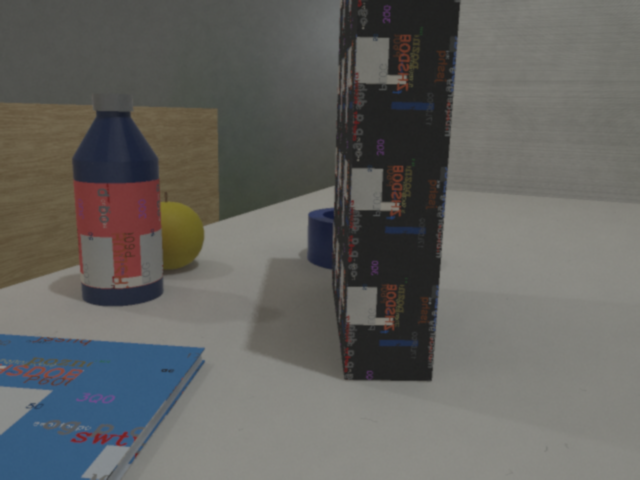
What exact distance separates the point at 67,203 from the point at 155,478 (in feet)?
2.770

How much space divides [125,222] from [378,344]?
226 mm

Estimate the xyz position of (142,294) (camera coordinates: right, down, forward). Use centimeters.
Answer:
(-14.4, 4.4, 45.1)

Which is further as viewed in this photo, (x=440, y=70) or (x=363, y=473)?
(x=440, y=70)

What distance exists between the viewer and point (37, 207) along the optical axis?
92.0 centimetres

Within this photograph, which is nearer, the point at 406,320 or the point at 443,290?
the point at 406,320

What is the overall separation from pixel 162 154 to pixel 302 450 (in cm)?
103.9

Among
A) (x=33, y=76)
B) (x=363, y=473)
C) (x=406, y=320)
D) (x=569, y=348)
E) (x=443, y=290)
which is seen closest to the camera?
(x=363, y=473)

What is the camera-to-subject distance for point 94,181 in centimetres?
42.1

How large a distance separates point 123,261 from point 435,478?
11.60 inches

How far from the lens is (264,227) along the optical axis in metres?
0.757

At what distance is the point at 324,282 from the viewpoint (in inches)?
20.44

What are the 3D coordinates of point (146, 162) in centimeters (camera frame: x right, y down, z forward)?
(-13.5, -6.0, 43.5)

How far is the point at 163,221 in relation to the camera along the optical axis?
1.691ft

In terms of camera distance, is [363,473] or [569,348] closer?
[363,473]

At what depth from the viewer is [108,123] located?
0.427m

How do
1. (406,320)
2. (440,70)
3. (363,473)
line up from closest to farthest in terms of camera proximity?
(363,473) < (440,70) < (406,320)

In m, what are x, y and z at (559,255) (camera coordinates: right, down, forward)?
(0.276, 0.018, 0.643)

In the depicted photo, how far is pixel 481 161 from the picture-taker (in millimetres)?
1148

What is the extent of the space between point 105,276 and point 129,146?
103mm

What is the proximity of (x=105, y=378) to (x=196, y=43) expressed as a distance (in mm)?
3053

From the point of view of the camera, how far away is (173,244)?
1.695 feet

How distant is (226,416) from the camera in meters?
0.288
